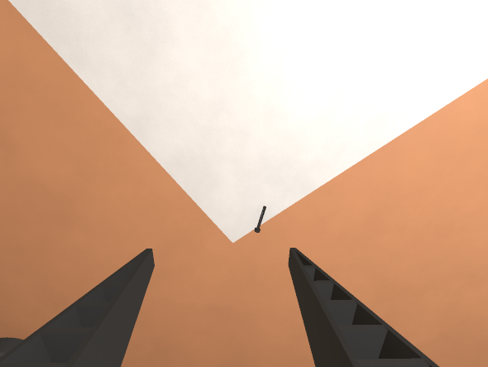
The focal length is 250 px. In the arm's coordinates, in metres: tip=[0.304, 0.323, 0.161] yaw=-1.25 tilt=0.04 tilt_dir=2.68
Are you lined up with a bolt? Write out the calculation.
Bolt: pixel (257, 228)
Spot straight below the gripper: (228, 184)
Offset right in the image: about 0.028 m
Offset up in the image: about -0.042 m
Image right, in the arm's axes = (cos(yaw), sin(yaw)) = (cos(-1.25), sin(-1.25)) = (0.315, -0.949)
Image up, in the arm's axes = (-sin(yaw), cos(yaw)) = (0.949, 0.315)
Move = offset right * image right + offset up * image up = 0.028 * (0.315, -0.949) + (-0.042) * (0.949, 0.315) = (-0.031, -0.040) m
Goal = tip + move = (0.304, 0.323) + (-0.031, -0.040) = (0.273, 0.283) m
Length of the move = sqrt((-0.031)^2 + (-0.040)^2) = 0.051 m
Lined up (within 0.02 m)? 0.051 >= 0.02, so no
